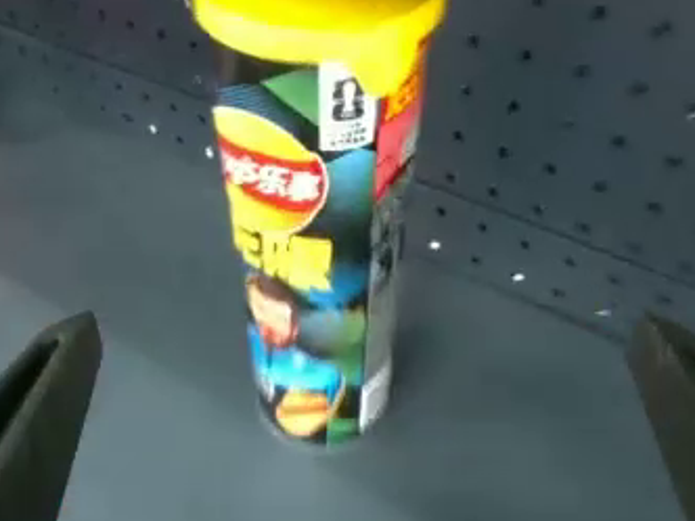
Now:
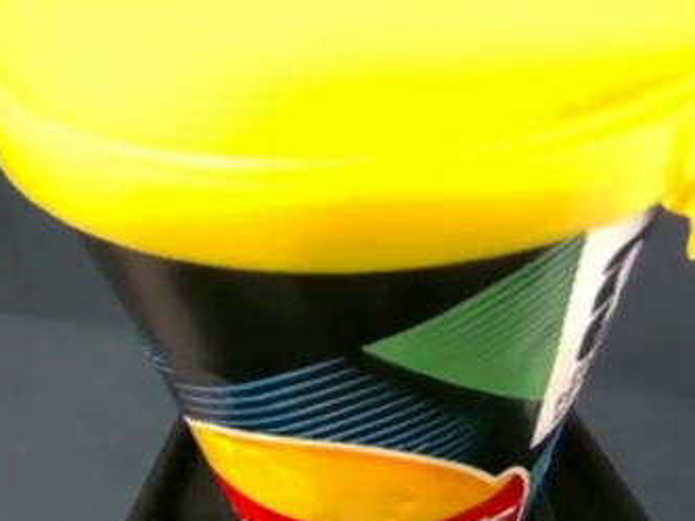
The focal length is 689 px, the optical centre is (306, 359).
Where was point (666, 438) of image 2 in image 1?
out of view
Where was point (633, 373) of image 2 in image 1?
[410, 480]
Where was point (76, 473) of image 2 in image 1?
out of view
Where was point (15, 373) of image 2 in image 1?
out of view
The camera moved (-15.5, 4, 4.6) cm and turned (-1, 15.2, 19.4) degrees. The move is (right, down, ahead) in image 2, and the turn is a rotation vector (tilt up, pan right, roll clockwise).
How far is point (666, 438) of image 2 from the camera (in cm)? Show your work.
In image 1: out of view, so can't triangulate
Depth by eye ≈ 26.2 cm
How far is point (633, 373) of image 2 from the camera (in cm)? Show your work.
In image 1: (410, 480)
Lens distortion: small
Corrected for the turn = (410, 480) rotated by (1, -15.2, -19.4) degrees = (261, 456)
Parallax in x = 261 − 633 = -372 px
Pixels from centre = 261 − 306 = -45 px
Depth = (focal length × move right − pixels from centre × move ahead) / parallax = (689 × (-15.5) − (-45) × 4.6) / (-372) = (-10679.5 − (-207)) / (-372) = -10472.5 / (-372) = 28.2 cm
